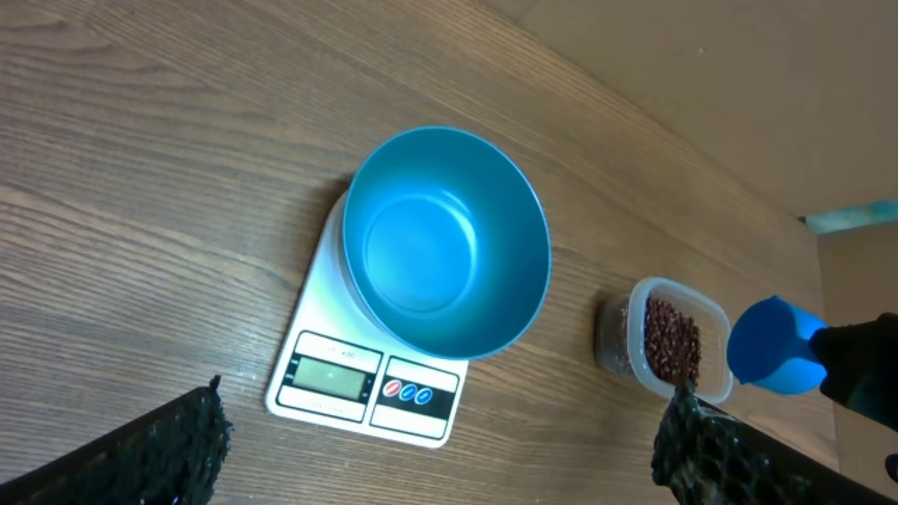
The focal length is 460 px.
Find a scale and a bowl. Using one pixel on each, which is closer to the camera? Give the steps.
Scale: pixel (357, 385), depth: about 34.8 cm
Bowl: pixel (446, 244), depth: about 38.8 cm
Comparison: 34.8 < 38.8
Closer: scale
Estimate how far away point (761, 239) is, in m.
0.747
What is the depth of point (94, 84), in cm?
31.5
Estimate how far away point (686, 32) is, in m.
0.519
